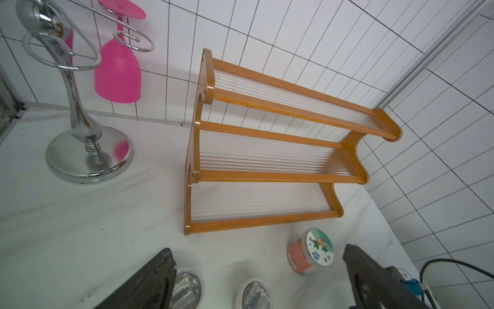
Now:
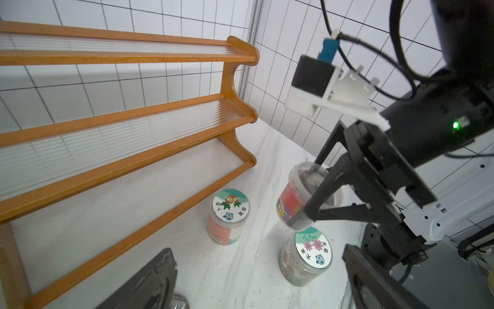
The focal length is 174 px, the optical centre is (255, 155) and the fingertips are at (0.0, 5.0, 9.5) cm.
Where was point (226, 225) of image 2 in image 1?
[310, 261]
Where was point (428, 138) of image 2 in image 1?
out of view
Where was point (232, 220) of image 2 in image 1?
[318, 261]
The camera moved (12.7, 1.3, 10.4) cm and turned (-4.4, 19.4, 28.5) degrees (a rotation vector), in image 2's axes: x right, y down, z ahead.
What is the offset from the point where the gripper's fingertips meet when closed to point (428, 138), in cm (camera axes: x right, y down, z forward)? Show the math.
Same point in image 1: out of view, so can't triangulate
Estimated depth ~ 14.1 cm
Right of the camera = (x - centre x) * depth / focal length = (428 - 255) * 14.1 / 174 = 14.0 cm
Down from the camera = (y - centre y) * depth / focal length = (138 - 155) * 14.1 / 174 = -1.4 cm
Offset = (right, down, depth) - fingertips = (14.0, -1.4, 14.1) - (0.0, 5.0, 9.5) = (14.0, -6.4, 4.6) cm
If I closed now, would that point be between the fingertips? no
